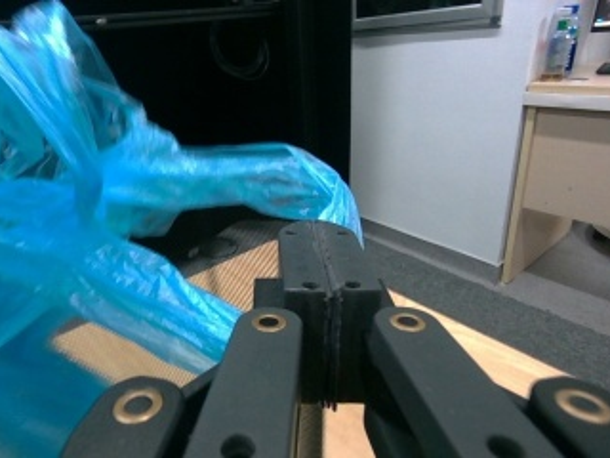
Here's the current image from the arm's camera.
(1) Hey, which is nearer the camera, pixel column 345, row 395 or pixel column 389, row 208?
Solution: That would be pixel column 345, row 395.
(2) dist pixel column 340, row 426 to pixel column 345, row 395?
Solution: That's roughly 0.37 m.
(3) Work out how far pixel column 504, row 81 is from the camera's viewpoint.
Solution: Close to 1.36 m.
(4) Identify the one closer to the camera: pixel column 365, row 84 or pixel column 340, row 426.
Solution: That would be pixel column 340, row 426.
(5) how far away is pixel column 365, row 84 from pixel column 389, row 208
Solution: Around 0.55 m, point to point.
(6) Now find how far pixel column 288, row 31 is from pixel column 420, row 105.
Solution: They're about 0.56 m apart.
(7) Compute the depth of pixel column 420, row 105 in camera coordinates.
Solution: 1.60 m from the camera.
